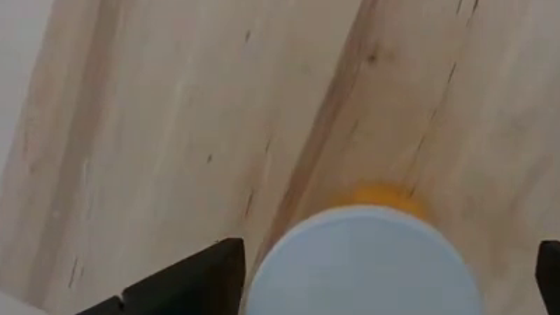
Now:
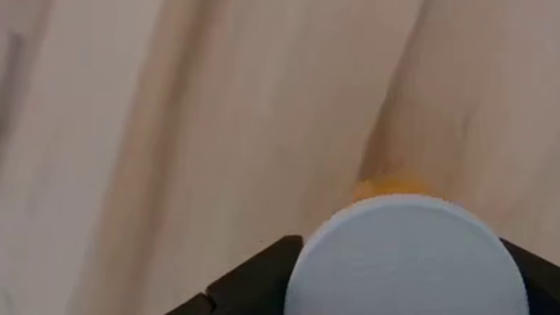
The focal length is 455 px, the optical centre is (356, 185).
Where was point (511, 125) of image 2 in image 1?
[534, 2]
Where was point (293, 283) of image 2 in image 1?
moved
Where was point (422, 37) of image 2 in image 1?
out of view
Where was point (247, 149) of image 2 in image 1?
[202, 18]
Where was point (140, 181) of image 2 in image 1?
[72, 54]
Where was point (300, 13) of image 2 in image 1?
out of view
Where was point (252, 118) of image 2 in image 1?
out of view
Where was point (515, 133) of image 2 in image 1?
[538, 14]
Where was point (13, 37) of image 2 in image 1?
out of view
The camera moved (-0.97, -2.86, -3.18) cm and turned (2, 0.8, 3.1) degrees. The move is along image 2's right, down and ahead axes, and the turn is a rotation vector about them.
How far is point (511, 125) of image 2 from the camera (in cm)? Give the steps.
In image 1: (534, 2)
Lens distortion: small
Corrected for the turn = (534, 2) rotated by (-2, -0.8, -3.1) degrees = (515, 12)
Shift in y = 12 - 125 = -113 px
Pixels from centre = 12 - 185 = -173 px
Depth = (focal length × move down - pixels from centre × move ahead) / shift = (455 × (-2.86) - (-173) × (-3.18)) / (-113) = (-1301.3 - 550.14) / (-113) = -1851.44 / (-113) = 16.4 cm
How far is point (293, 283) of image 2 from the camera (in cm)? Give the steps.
In image 1: it moved, so can't triangulate
Estimated depth ≈ 7.8 cm
